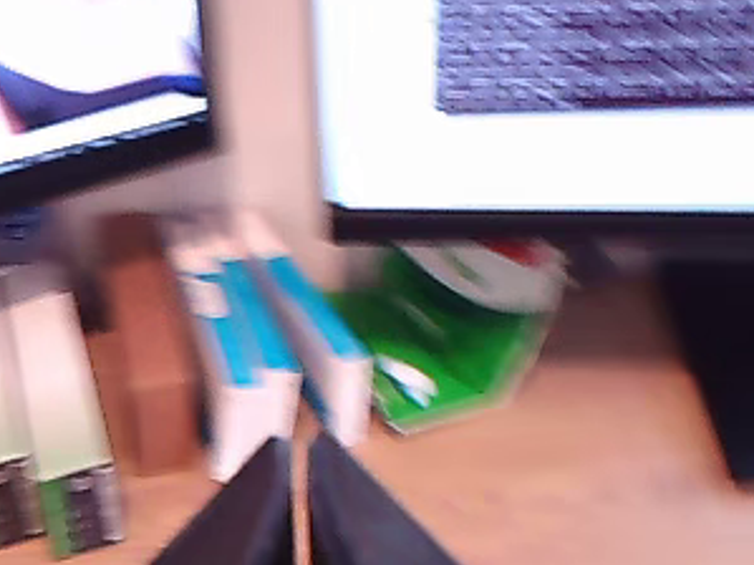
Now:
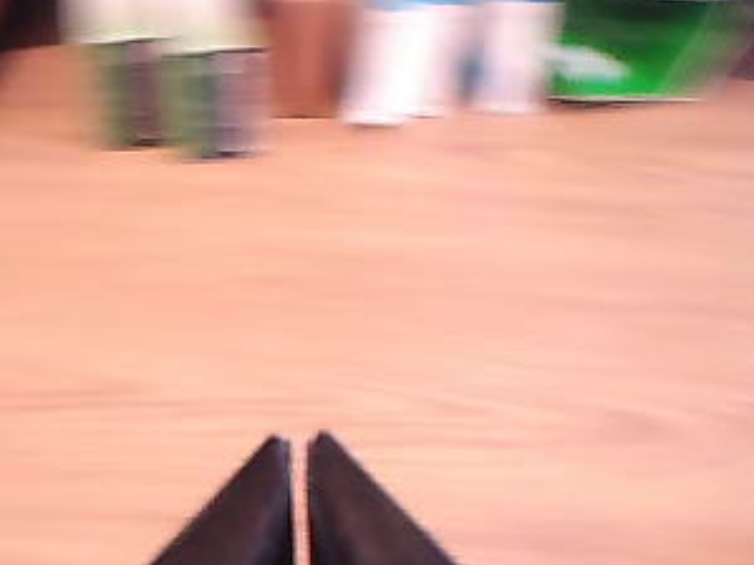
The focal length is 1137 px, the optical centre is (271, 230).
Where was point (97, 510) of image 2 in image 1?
out of view
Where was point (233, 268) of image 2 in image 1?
out of view
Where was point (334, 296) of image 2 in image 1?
out of view
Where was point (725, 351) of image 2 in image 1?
out of view
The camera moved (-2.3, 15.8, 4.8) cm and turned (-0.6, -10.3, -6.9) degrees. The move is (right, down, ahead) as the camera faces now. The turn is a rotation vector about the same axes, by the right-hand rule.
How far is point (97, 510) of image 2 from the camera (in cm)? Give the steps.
Match in image 1: out of view, so can't triangulate
Depth ≈ 29.7 cm
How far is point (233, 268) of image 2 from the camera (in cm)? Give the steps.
Match in image 1: out of view, so can't triangulate
Depth ≈ 39.5 cm
